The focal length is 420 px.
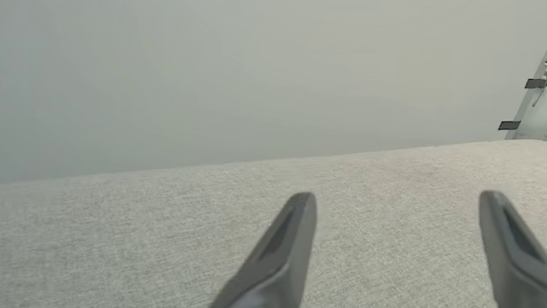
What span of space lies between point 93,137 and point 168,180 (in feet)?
0.824

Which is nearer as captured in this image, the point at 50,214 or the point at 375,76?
the point at 50,214

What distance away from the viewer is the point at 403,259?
0.774ft

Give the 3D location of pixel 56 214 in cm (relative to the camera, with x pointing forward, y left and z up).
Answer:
(25.1, 11.3, -3.3)

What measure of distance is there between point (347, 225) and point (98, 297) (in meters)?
0.139

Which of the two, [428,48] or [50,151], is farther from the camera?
[428,48]

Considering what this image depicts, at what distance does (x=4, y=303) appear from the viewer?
0.191 meters

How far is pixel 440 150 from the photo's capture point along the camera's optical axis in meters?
0.435

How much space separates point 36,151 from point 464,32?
57.9 centimetres

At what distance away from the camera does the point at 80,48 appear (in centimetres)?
46.4

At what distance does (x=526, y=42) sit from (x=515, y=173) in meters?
0.411

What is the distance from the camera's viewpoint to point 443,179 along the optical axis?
0.348m

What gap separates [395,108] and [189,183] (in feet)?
1.410

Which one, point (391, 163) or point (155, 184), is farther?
point (391, 163)

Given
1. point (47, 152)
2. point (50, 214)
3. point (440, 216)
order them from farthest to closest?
point (47, 152), point (440, 216), point (50, 214)

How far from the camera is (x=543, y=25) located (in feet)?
2.150

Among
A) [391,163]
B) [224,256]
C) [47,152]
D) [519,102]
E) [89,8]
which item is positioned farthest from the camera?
[519,102]

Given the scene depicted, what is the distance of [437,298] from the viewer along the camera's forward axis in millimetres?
209

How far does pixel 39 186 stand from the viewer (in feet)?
0.934

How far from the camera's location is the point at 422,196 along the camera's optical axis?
1.016ft

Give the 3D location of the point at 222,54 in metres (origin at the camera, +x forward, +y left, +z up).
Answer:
(0.510, 0.055, 0.114)

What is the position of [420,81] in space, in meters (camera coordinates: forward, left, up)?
(0.625, -0.228, 0.117)

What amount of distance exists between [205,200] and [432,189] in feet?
0.592
